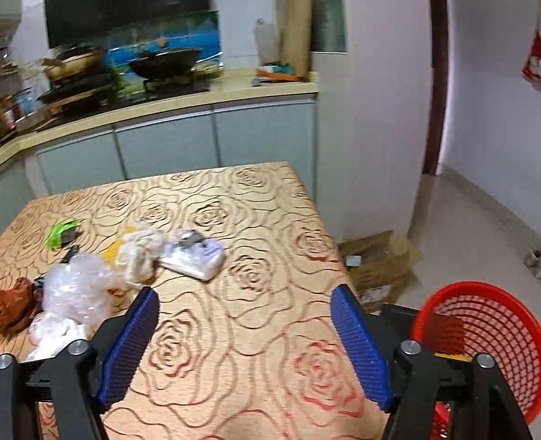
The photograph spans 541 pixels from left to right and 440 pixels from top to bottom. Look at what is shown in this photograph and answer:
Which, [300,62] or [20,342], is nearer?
[20,342]

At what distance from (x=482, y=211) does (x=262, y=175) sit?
1824 millimetres

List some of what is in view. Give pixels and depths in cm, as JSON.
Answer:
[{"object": "brown wrapper", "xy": [9, 304], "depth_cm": 21.3}, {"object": "white packet", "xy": [195, 259], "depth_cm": 31.8}, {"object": "green scrap", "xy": [62, 231], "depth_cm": 37.1}, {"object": "tabletop", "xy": [248, 369], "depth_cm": 22.6}]

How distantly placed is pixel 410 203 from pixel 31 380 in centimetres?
114.1

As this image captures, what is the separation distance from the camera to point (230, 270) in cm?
33.5

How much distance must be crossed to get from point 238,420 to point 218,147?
0.933 metres

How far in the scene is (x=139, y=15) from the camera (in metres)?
0.993

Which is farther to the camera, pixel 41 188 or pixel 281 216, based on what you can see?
pixel 41 188

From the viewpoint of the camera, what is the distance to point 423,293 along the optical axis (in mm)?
1093

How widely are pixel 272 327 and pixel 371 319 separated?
0.191 meters

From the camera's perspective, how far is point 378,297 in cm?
100.3

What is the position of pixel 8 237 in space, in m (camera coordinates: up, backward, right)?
(-0.037, -0.404, -0.543)

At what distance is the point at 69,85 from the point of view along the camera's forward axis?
2.747ft

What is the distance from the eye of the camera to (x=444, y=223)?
150.5 cm

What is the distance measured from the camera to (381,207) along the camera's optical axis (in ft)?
3.225

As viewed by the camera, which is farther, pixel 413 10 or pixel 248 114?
pixel 248 114

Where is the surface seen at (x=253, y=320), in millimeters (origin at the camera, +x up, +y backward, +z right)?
(-101, -273, -16)

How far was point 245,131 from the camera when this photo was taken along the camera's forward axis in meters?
0.991
